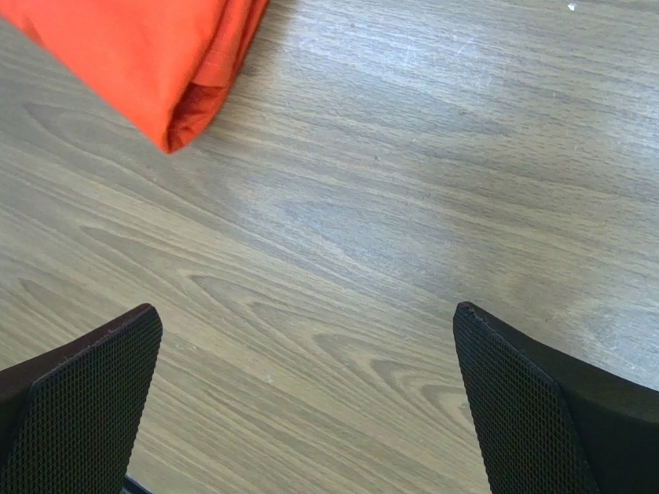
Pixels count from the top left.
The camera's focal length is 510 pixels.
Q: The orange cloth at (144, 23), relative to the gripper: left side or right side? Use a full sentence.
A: The orange cloth at (144, 23) is positioned to the gripper's left.
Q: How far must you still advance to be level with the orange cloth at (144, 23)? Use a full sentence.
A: In the pointing direction, the distance still to close between the jaws and the orange cloth at (144, 23) is 18.2 cm.
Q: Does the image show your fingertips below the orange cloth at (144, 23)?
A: Yes.
